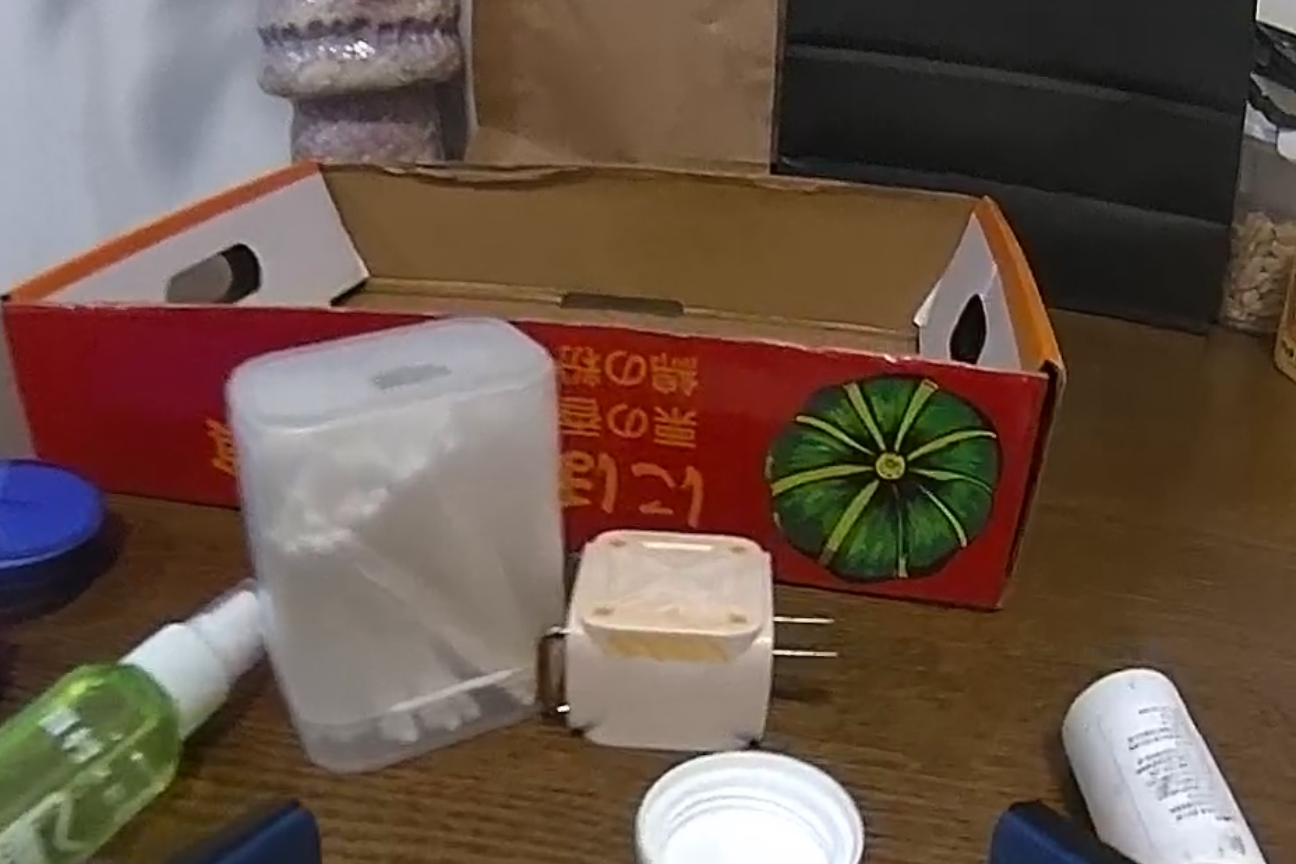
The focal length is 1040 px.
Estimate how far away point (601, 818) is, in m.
0.21
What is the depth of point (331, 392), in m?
0.19
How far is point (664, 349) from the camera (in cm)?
24.9
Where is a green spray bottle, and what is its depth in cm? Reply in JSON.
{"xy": [29, 786], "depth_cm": 16.7}
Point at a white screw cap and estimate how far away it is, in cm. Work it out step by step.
Position in the image: (747, 854)
Edges: (636, 853), (864, 853)
Apparent span = 864 - 636 = 228 px
Physical span ≈ 4.1 cm
Distance = focal length · physical span / apparent span = 1040 · 4.1 / 228 = 18.7 cm
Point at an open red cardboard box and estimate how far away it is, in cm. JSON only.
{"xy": [643, 432], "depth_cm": 26.3}
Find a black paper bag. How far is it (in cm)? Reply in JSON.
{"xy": [1019, 3], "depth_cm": 45.9}
